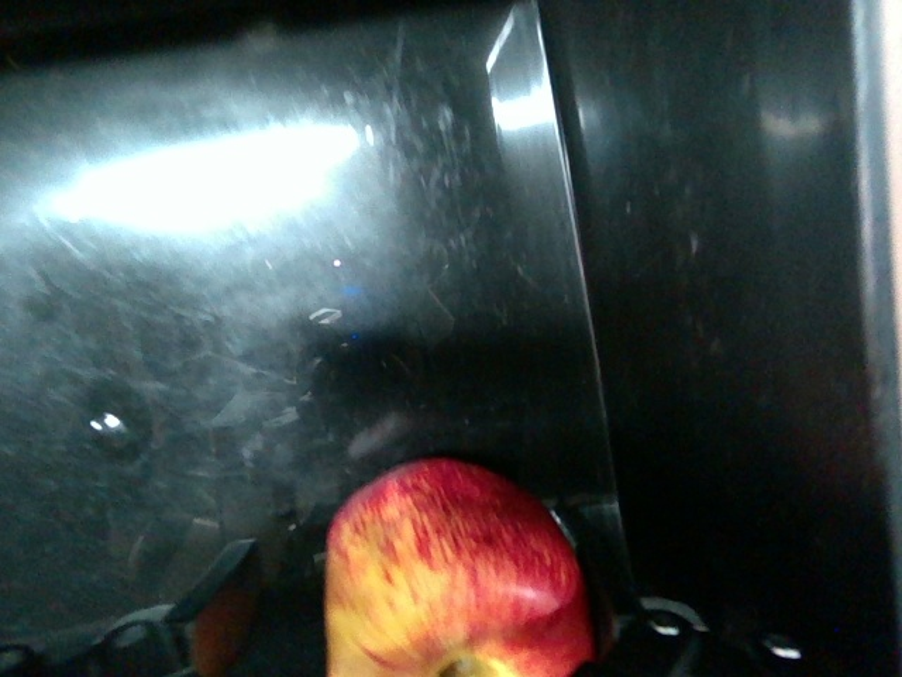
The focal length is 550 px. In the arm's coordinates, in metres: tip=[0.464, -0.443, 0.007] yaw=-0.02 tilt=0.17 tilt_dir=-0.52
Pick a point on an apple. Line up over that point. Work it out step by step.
Apple: pixel (455, 577)
Where the gripper would land: (416, 523)
Error right in the picture ~ 0.002 m
Error up in the picture ~ 0.026 m (as if seen from straight overhead; perspective puts the point's pixel below the landing spot)
Picture right, in the arm's axes = (cos(yaw), sin(yaw)) = (cos(-0.02), sin(-0.02)) = (1.000, -0.020)
Picture up, in the arm's axes = (-sin(yaw), cos(yaw)) = (0.020, 1.000)
Move = error right * picture right + error up * picture up = 0.002 * (1.000, -0.020) + 0.026 * (0.020, 1.000) = (0.003, 0.026) m
Goal = tip + move = (0.464, -0.443) + (0.003, 0.026) = (0.467, -0.417) m
Distance to move = sqrt(0.003**2 + 0.026**2) = 0.026 m
Lined up already (within 0.02 m)? 0.026 >= 0.02, so no
